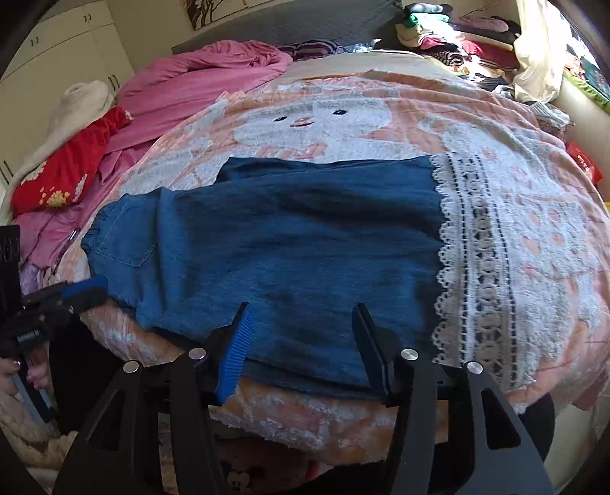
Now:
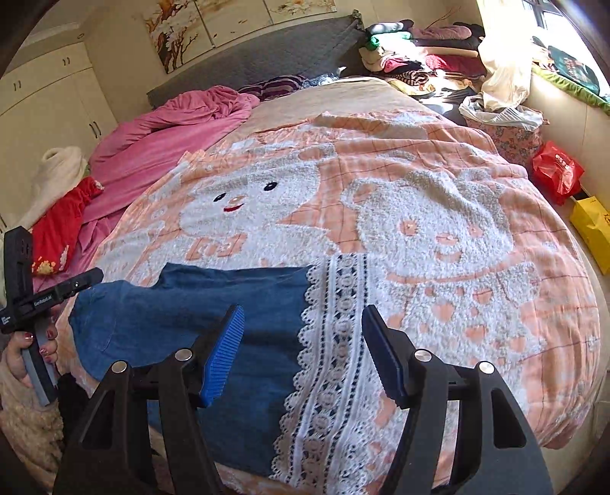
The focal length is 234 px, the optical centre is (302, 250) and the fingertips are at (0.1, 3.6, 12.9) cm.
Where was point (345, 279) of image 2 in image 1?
[467, 166]
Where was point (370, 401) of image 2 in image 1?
[521, 268]
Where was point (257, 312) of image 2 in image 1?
[386, 183]
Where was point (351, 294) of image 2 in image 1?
[476, 178]
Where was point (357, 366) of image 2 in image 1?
[500, 236]
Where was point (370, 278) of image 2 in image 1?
[486, 170]
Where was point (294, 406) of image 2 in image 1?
[452, 281]
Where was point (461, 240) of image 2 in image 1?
[528, 174]
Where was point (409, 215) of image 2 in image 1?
[486, 146]
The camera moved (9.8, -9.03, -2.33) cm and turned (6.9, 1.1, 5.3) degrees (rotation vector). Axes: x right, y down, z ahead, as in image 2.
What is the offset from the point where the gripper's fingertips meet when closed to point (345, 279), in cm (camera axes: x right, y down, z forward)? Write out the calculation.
Same point in image 1: (467, 166)
Lens distortion: too large to triangulate
Depth by eye ≈ 19.2 cm
Right of the camera = (x − centre x) × depth / focal length = (345 − 302) × 19.2 / 234 = 3.5 cm
Down from the camera = (y − centre y) × depth / focal length = (279 − 250) × 19.2 / 234 = 2.4 cm
From the fingertips = (right, down, depth) − fingertips = (3.5, 2.4, 19.2) − (0.1, 3.6, 12.9) = (3.4, -1.2, 6.3) cm
Between the fingers? no
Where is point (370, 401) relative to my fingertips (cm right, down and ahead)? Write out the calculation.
Same point in image 1: (521, 268)
Lens distortion: too large to triangulate
Depth by eye ≈ 13.0 cm
Right of the camera ≈ 4.6 cm
Down from the camera ≈ 10.3 cm
From the fingertips = (right, down, depth) − fingertips = (4.6, 10.3, 13.0) − (0.1, 3.6, 12.9) = (4.5, 6.7, 0.1) cm
Between the fingers? no
